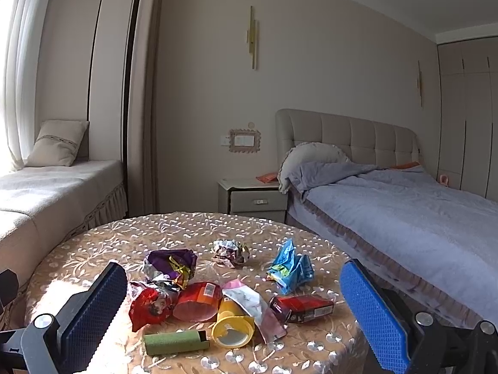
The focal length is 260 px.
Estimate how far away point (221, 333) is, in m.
0.319
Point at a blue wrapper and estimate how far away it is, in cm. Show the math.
Location: (289, 267)
Opposite edges: (276, 283), (305, 254)
Size in pixels = sqrt((305 - 276)^2 + (283 - 254)^2) = 41 px
Physical size: about 7.6 cm
Distance = focal length * physical size / size in pixels = 260 * 7.6 / 41 = 48.2 cm
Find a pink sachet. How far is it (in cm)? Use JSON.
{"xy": [250, 304], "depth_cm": 38.2}
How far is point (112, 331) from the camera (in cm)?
32.7
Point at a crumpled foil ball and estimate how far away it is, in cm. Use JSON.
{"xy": [229, 251], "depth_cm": 53.8}
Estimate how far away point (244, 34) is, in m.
1.976
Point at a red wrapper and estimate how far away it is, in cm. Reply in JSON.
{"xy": [149, 306], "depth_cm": 35.0}
